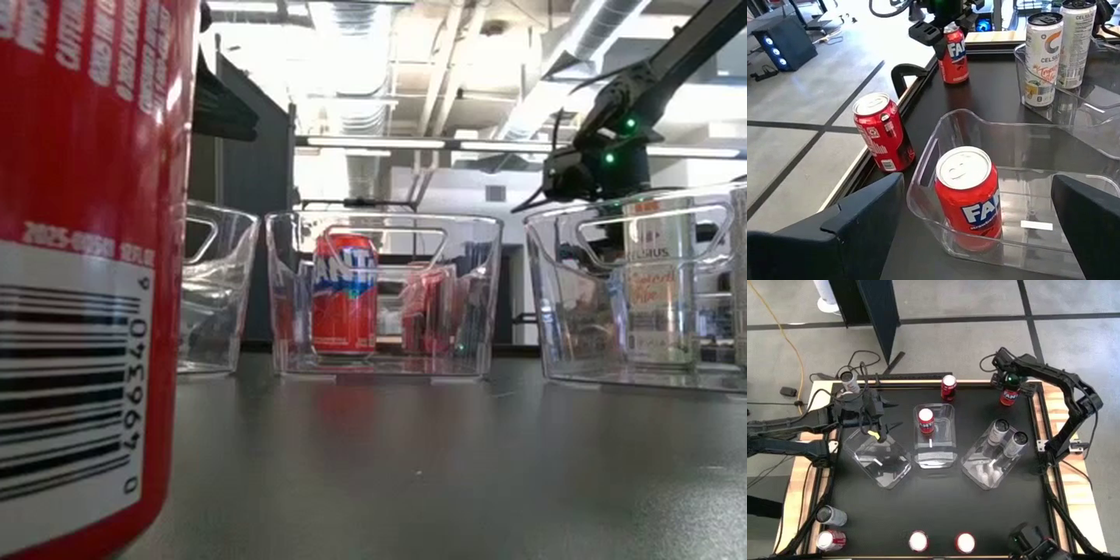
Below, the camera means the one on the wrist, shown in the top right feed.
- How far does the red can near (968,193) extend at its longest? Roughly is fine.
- 4 in
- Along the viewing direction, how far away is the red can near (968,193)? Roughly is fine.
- 9 in
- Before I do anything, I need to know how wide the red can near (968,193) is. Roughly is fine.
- 2 in
